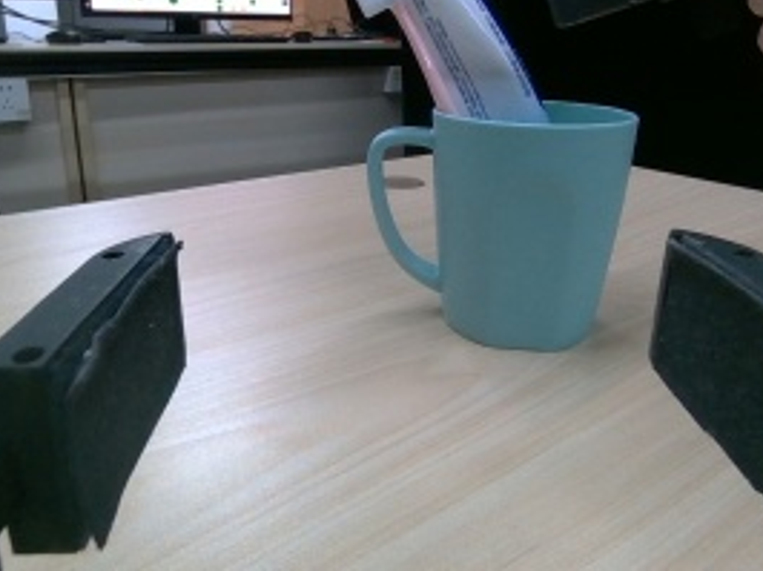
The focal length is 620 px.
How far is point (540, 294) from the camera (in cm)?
26.6
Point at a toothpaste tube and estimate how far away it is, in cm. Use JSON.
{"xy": [471, 61], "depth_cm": 26.5}
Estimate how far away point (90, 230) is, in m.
0.431
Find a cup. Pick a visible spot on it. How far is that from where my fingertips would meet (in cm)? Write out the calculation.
Where the fingertips would meet: pixel (412, 268), depth: about 11.4 cm
Cup: pixel (529, 176), depth: about 24.5 cm
Ahead = object depth - fingertip depth = 24.5 - 11.4 = 13.1 cm
Right of the fingertips: about 5.7 cm
Down from the fingertips: about -2.7 cm
Total distance = sqrt(ahead^2 + right^2 + down^2) = sqrt(13.1^2 + 5.7^2 + (-2.7)^2) = 14.5 cm
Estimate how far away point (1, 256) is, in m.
0.381
